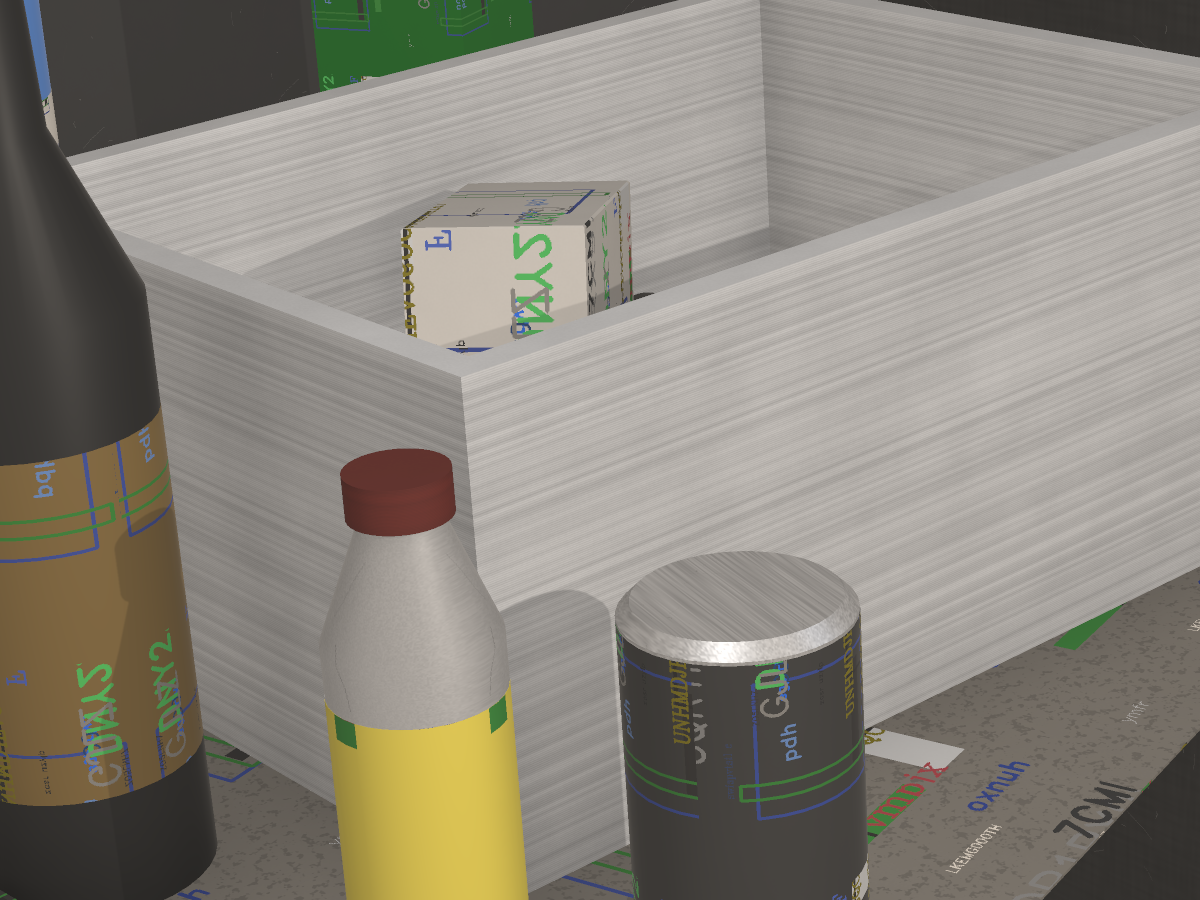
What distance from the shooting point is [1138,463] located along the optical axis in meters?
1.001

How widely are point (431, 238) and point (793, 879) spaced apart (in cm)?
32.6

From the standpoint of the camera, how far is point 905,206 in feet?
3.902

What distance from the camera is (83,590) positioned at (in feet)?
2.681

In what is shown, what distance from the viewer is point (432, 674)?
0.744 metres

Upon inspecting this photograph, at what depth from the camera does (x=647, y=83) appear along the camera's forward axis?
119.1 centimetres

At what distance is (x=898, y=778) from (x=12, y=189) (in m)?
0.338

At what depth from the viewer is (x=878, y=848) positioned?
86.5 cm

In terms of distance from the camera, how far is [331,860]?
87.9cm

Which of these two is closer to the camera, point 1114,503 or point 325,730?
point 325,730

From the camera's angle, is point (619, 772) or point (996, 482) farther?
point (996, 482)

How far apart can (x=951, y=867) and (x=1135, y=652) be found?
16.0cm

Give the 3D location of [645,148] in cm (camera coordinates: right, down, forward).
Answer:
(1.9, -12.9, 120.0)

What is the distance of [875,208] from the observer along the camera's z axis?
120.4 cm

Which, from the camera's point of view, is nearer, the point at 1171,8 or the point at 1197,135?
the point at 1197,135

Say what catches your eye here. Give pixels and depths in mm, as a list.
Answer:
- bottle [418,697]: 746 mm

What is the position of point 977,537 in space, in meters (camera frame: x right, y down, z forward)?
(0.128, 0.030, 0.952)

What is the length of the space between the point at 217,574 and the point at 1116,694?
0.305m
